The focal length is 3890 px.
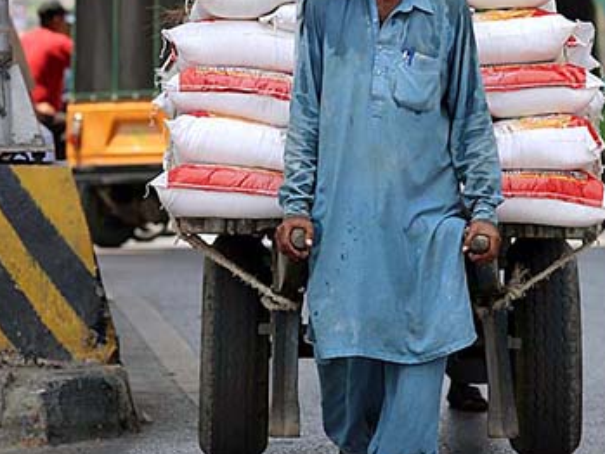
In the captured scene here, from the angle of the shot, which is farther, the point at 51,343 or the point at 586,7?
the point at 586,7

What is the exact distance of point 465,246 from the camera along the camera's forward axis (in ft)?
36.2

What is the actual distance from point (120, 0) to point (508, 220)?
19126mm

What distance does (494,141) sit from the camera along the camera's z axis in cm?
1121

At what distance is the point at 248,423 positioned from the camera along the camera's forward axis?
1263 cm

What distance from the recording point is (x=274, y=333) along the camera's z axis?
1220 cm

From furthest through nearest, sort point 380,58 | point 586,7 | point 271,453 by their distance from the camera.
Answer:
point 586,7 > point 271,453 > point 380,58

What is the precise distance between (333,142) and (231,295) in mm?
1462

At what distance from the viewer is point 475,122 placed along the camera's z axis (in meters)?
11.1

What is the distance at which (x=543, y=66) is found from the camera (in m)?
12.2

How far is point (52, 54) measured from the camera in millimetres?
29878

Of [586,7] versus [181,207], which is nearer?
[181,207]

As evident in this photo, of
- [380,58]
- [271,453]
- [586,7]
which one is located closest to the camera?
[380,58]

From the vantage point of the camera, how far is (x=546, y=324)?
41.3 ft

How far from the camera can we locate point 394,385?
11133 mm

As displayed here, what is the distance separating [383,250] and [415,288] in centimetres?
14

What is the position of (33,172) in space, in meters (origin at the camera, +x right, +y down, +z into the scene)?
(-0.96, -0.20, 14.00)

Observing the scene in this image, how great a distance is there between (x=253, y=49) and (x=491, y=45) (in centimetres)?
74

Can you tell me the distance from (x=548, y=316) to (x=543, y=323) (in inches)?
1.4

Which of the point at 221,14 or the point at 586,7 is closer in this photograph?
the point at 221,14

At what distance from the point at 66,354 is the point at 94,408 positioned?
0.26 metres

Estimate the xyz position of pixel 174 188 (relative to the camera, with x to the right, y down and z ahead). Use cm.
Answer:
(-39, -12, 1194)

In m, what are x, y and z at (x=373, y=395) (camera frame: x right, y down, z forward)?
(0.21, 0.50, 11.53)
